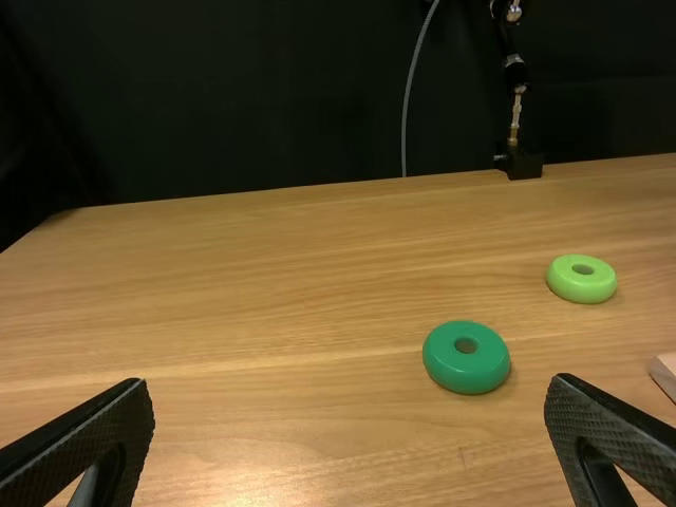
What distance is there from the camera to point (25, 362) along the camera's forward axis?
1.083ft

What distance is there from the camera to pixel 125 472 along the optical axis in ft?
0.235

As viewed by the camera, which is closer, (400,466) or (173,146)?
(400,466)

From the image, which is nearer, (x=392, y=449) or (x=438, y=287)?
(x=392, y=449)

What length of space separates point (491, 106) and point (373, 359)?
520 mm

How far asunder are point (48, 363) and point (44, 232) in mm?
297

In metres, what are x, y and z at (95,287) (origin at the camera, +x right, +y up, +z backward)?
(-0.252, -0.037, -0.420)

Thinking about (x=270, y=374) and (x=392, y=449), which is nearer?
(x=392, y=449)

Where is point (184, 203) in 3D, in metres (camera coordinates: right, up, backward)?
(-0.228, 0.070, -0.598)

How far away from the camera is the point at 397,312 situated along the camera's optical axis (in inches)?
13.70

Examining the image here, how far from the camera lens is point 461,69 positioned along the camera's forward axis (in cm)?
63.0

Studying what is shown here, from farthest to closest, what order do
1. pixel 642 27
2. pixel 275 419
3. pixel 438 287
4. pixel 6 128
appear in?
pixel 642 27 > pixel 6 128 > pixel 438 287 > pixel 275 419

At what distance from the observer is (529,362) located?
0.288m

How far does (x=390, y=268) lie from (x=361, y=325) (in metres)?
0.087

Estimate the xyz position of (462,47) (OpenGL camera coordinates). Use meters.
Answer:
(0.181, 0.307, -0.615)

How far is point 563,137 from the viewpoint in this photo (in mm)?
706

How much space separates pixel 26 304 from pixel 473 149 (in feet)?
2.115

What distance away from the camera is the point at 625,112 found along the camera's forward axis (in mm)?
690

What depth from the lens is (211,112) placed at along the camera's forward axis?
2.101 feet

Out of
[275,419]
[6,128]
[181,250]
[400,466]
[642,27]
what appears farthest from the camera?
[642,27]

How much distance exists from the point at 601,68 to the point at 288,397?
70.9cm

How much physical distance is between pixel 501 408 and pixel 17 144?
0.619 m

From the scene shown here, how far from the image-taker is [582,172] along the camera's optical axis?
1.892 ft
